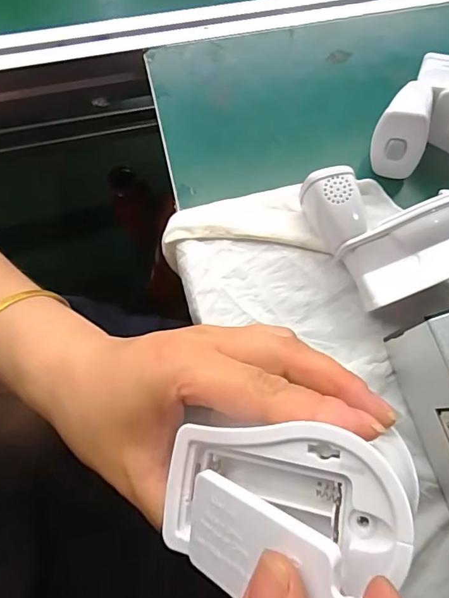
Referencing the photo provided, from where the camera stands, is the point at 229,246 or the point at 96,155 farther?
the point at 96,155

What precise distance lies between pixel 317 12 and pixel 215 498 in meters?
0.42

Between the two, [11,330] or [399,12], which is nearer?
[11,330]

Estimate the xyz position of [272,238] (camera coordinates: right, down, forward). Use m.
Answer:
(0.037, -0.047, 0.323)

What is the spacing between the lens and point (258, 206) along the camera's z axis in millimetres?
327

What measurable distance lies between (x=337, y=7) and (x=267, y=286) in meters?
0.29

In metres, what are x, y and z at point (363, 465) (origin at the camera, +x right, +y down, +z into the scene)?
(0.050, 0.057, 0.161)

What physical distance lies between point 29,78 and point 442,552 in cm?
46.5

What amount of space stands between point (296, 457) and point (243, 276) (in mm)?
169

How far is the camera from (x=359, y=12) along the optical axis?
0.39m

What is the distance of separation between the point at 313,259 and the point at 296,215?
0.04m

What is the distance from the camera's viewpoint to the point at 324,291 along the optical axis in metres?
0.32

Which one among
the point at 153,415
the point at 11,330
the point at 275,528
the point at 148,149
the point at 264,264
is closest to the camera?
the point at 275,528

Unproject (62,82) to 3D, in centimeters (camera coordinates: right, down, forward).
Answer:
(-14.2, -19.5, 38.3)

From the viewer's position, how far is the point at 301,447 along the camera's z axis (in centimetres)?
17.0

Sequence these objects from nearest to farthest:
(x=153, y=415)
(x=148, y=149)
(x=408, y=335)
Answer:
(x=153, y=415) < (x=408, y=335) < (x=148, y=149)

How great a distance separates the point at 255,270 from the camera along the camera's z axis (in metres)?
0.32

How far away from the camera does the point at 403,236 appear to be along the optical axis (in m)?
0.27

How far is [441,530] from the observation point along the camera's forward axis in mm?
275

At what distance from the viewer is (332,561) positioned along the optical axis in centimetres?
13.1

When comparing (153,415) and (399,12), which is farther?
(399,12)

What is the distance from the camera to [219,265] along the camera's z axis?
1.065ft

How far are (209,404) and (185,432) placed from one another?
0.044ft
